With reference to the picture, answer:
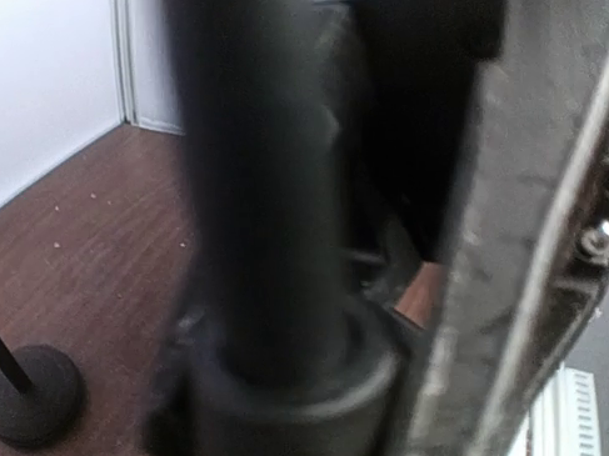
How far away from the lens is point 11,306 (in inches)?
15.78

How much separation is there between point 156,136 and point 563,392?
0.740m

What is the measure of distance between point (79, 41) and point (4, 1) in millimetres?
179

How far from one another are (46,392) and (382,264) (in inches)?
14.43

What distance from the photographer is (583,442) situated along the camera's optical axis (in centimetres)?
31.7

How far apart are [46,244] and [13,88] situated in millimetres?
268

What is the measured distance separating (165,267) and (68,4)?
0.497m

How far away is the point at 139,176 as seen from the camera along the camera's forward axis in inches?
24.50

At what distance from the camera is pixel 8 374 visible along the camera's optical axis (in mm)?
286

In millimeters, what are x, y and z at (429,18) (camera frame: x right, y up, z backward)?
(20, 35, -62)

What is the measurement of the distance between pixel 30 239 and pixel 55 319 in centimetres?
15.8

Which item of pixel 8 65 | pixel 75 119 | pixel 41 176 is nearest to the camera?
pixel 8 65

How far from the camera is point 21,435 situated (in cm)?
27.9

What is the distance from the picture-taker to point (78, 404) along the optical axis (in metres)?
0.320

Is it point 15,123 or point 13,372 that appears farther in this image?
point 15,123

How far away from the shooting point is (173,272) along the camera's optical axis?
1.546 feet

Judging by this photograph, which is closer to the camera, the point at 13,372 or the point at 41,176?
the point at 13,372

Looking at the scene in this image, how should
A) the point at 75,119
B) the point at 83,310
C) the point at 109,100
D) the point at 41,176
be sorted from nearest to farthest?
the point at 83,310 < the point at 41,176 < the point at 75,119 < the point at 109,100

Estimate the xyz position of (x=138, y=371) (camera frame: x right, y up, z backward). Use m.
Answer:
(-0.159, -0.137, -0.365)

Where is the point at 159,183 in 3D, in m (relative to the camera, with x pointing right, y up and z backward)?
(-0.221, 0.068, -0.613)

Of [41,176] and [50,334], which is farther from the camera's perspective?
[41,176]

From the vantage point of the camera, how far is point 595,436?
32.1cm

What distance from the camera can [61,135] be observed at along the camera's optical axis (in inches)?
25.96
